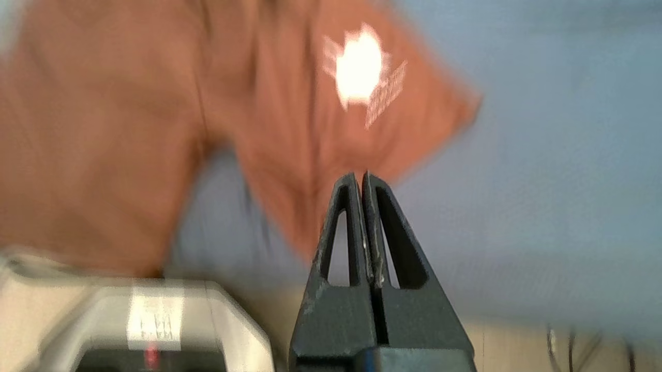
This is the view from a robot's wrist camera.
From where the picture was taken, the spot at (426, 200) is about 31.0 centimeters away.
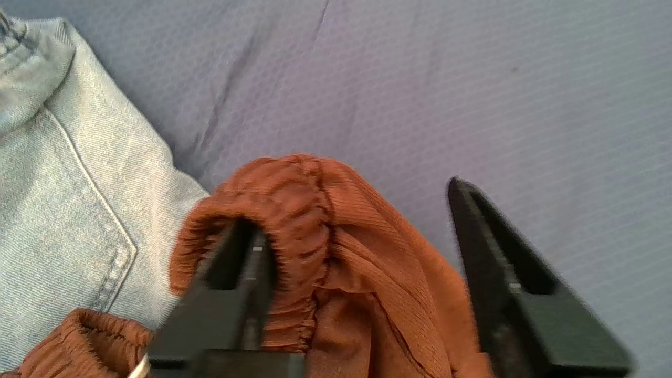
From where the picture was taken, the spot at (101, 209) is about 18.6 centimeters away.
